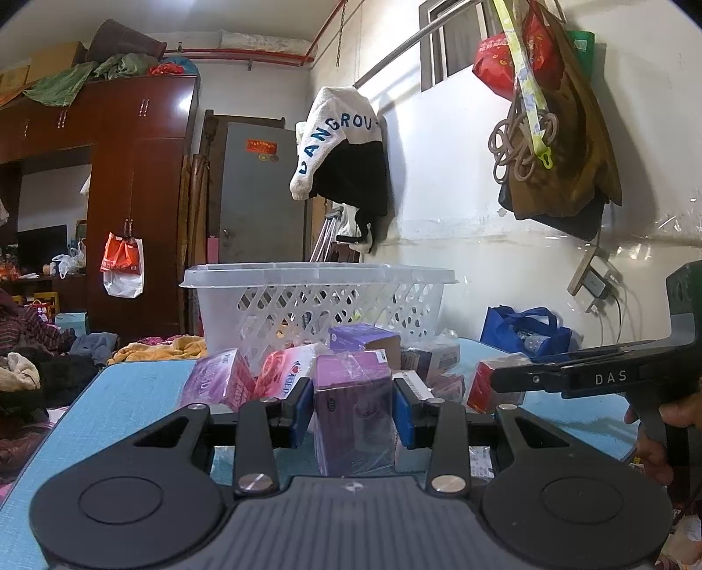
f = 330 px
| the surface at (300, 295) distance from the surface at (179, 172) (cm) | 239.2 |
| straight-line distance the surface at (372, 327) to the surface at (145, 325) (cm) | 241.5 |
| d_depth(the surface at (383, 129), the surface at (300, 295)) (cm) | 122.8 |
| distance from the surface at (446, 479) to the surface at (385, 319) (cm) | 26.6 |
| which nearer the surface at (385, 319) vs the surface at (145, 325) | surface at (385, 319) |
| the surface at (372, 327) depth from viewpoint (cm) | 28.5 |
